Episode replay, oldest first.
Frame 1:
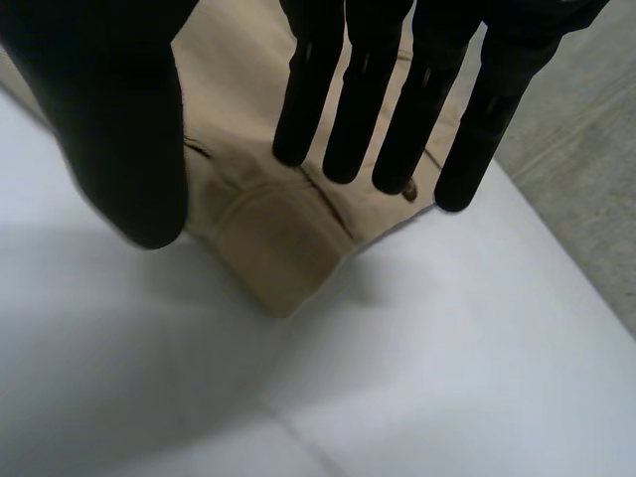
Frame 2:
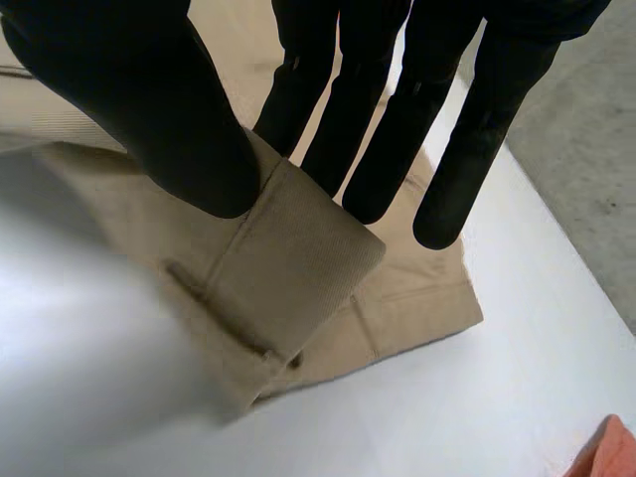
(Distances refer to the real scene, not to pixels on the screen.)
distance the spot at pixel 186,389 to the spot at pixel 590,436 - 0.40 meters
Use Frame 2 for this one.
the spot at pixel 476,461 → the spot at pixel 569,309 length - 0.31 meters
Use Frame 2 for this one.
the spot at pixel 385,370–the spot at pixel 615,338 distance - 0.45 meters
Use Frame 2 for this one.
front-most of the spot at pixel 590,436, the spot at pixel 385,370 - the spot at pixel 385,370
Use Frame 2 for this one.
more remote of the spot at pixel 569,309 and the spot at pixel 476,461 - the spot at pixel 569,309
